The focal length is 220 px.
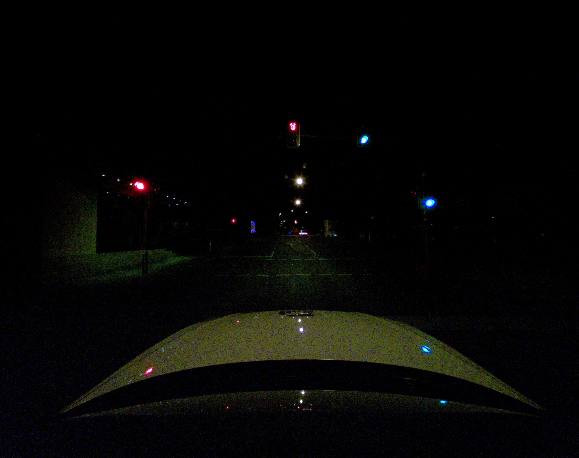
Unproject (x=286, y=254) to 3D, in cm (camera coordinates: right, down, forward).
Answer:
(-49, 166, 1383)

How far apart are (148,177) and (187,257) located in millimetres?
4427

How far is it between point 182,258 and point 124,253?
9.94 ft

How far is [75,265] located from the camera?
21.7 feet

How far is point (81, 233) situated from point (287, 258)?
26.4ft

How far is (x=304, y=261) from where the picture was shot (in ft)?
34.5

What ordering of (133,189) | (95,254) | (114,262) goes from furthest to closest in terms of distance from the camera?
(133,189)
(114,262)
(95,254)

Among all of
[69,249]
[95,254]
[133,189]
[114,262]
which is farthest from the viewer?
[133,189]

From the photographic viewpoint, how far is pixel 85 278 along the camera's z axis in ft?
21.9

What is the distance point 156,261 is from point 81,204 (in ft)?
13.6

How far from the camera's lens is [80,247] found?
6811 millimetres

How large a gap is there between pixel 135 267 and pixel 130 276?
176 cm

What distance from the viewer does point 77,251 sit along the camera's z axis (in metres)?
6.69

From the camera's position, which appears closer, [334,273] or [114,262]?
[334,273]

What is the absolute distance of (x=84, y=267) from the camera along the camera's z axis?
22.6 feet

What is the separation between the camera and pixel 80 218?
6.83 m

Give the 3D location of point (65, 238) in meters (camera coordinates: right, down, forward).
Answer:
(-6.70, 0.30, 6.35)

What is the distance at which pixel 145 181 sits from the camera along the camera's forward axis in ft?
26.2

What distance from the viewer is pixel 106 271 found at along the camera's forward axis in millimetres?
7664

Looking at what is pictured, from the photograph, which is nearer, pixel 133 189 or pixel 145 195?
pixel 145 195

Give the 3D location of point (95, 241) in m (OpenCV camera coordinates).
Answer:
(-6.67, 0.47, 7.29)

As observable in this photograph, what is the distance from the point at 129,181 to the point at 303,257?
8.50 m

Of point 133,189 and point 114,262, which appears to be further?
point 133,189
